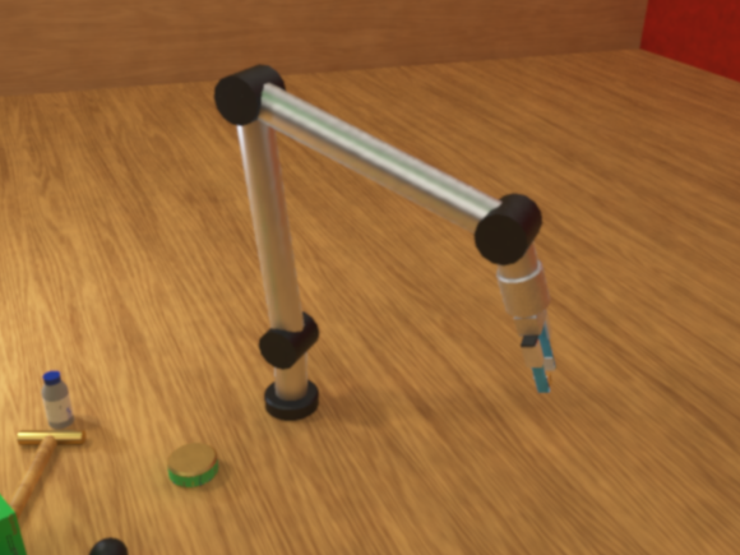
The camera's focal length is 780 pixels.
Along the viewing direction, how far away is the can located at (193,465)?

139 cm.

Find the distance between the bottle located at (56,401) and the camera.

150 cm.

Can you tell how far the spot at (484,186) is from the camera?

263 cm.

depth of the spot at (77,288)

199 cm.

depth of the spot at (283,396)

155 cm.

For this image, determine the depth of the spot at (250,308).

192 cm.

